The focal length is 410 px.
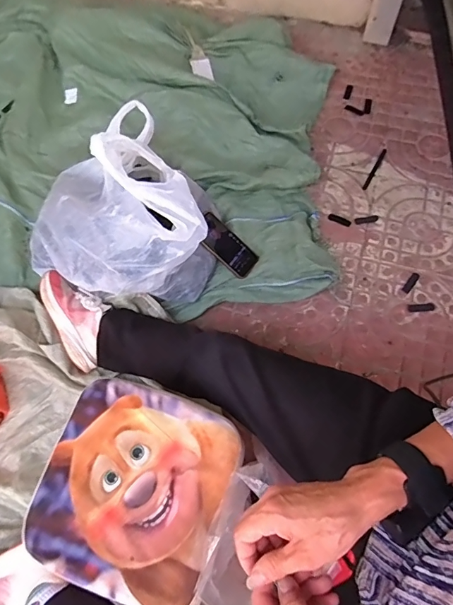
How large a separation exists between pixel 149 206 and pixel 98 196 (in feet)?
0.603

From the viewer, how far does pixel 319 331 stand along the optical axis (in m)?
0.914

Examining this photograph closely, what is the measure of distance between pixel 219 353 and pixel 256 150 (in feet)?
2.144

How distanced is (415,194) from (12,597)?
1.214m

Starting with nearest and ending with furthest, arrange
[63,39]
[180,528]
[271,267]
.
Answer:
[180,528], [271,267], [63,39]

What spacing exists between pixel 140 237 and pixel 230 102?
1.796 feet

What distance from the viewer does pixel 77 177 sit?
1002mm

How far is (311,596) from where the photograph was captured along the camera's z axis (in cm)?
37.0

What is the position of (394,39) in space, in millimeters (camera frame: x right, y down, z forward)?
(512, -800, 1256)

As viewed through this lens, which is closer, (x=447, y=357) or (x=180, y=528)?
(x=180, y=528)

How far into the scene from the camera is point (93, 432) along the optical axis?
0.603 metres

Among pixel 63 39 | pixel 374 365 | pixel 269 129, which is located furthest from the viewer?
pixel 63 39

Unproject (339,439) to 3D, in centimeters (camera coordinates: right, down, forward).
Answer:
(14.5, 17.5, 52.8)

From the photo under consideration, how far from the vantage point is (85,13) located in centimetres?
121.3

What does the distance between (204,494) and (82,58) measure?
122.5 cm

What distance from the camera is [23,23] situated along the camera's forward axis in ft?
4.422

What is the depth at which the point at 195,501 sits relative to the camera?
564mm

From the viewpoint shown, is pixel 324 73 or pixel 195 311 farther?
pixel 324 73

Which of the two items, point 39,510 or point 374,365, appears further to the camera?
point 374,365

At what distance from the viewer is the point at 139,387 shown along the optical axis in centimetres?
61.7

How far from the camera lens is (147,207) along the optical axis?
2.628 ft

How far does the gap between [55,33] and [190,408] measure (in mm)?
1214

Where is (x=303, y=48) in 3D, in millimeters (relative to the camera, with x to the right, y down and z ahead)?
(236, -774, 1260)
